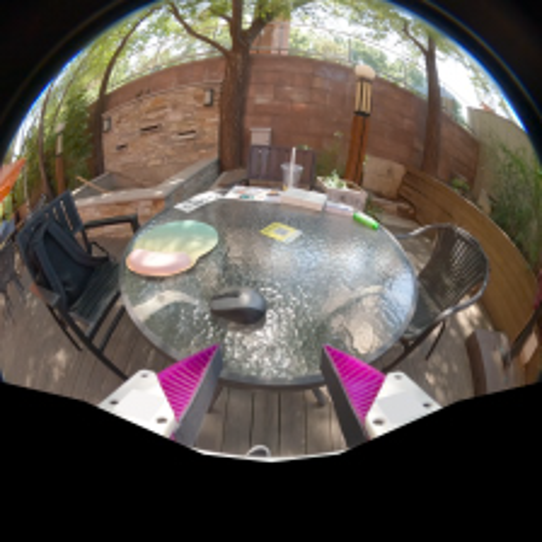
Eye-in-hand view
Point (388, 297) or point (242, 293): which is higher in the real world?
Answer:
point (242, 293)
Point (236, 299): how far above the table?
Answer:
3.0 cm
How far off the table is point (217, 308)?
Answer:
1.6 cm
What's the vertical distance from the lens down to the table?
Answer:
27.0 cm
